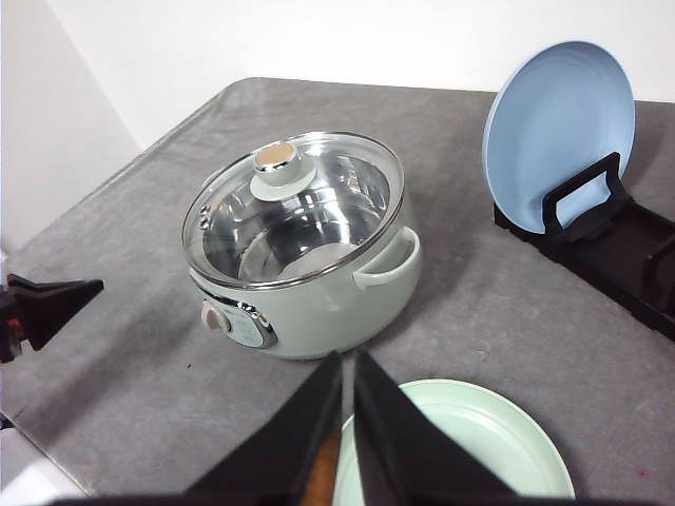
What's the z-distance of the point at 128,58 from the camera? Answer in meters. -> About 1.291 m.
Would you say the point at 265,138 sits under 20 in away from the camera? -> No.
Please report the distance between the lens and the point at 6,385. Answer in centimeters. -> About 60.3 cm.
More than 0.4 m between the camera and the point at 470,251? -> Yes.
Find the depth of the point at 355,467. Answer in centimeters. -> About 41.6 cm.
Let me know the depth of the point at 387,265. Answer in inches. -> About 17.4 in.
